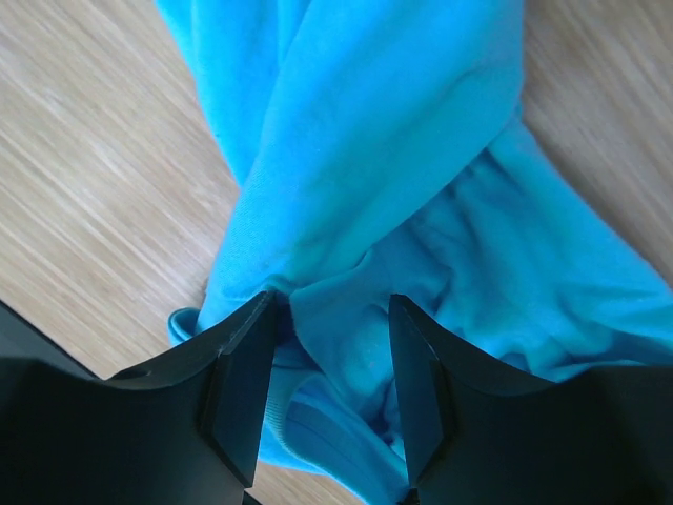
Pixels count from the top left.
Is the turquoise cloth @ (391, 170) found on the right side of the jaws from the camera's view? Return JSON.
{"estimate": true}

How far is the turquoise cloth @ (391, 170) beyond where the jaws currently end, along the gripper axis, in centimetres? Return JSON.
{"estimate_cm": 1.5}

